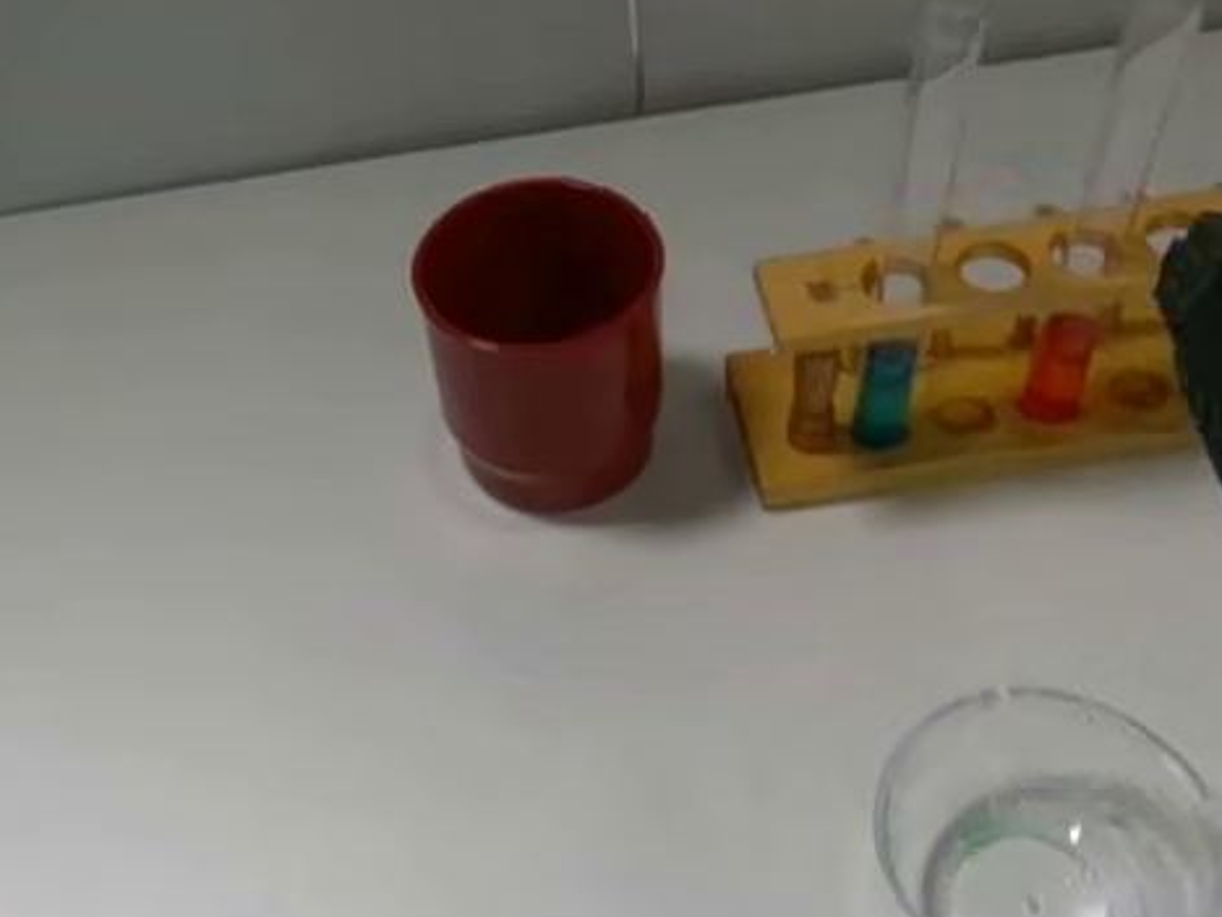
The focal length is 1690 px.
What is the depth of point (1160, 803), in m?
0.472
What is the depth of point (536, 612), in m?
0.552
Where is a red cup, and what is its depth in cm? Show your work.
Position in the image: (539, 254)
Opposite edges: (539, 178), (539, 510)
Size in the image = 510 − 178 = 332 px
Real size ≈ 11.2 cm
Distance = focal length × real size / size in the image = 1690 × 11.2 / 332 = 57.0 cm
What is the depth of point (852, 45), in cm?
71.7
